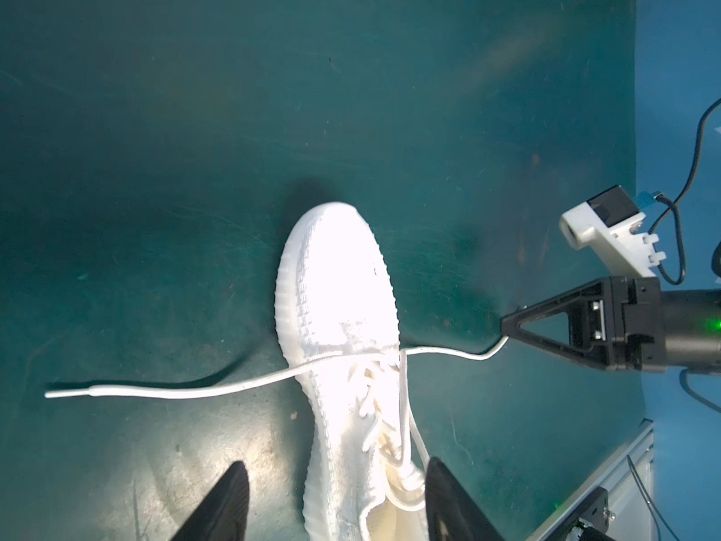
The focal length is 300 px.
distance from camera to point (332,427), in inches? 7.1
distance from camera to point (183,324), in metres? 0.173
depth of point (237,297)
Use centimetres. 19.0
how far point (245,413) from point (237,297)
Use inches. 2.9
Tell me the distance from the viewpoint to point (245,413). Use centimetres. 19.2
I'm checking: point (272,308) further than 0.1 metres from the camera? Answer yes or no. Yes.
